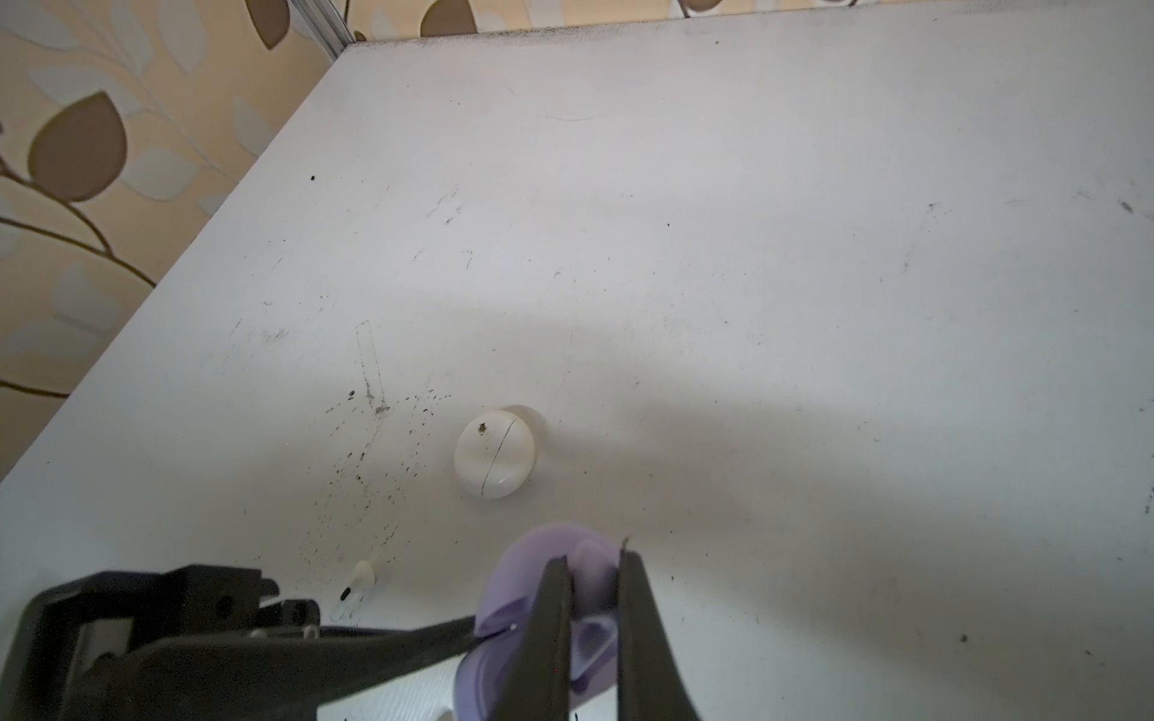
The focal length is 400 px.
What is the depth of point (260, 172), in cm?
47.5
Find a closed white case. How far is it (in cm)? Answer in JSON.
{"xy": [494, 454], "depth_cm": 23.8}
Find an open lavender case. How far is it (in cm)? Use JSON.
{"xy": [518, 577], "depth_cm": 10.5}
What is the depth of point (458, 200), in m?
0.377
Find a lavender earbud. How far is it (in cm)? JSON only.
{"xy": [589, 589], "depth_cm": 9.4}
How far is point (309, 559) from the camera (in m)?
0.259
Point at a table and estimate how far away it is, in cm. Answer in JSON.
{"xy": [812, 250], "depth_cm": 27.5}
